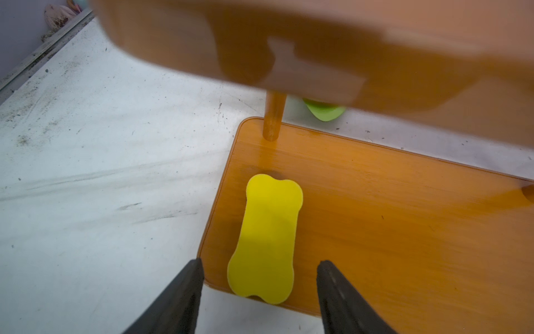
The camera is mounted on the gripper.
**Tell me how wide the yellow eraser at column 260, row 265 is. In cm, please.**
3.5 cm

**What's the distance to the yellow eraser at column 260, row 265 from the camera position? In cm, please.**
11.1 cm

